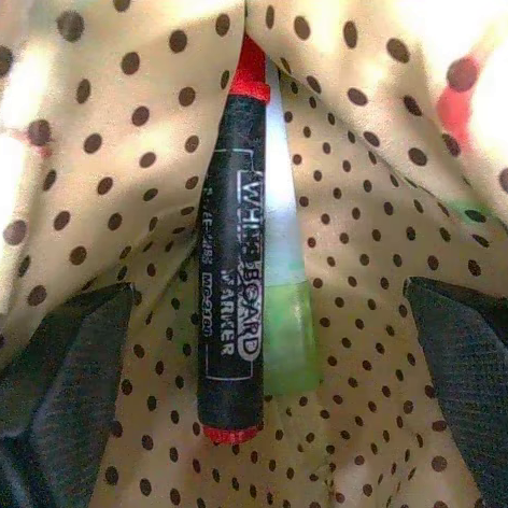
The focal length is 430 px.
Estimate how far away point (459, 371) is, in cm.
8.1
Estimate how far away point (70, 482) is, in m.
0.07
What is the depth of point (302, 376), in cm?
13.9
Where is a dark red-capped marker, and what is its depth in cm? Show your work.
Location: (233, 201)
Edges: (199, 239), (263, 240)
Size in the image = sqrt((263 - 199)^2 + (240 - 239)^2) = 64 px
Real size: about 1.8 cm
Depth = focal length * real size / size in the image = 430 * 1.8 / 64 = 12.1 cm
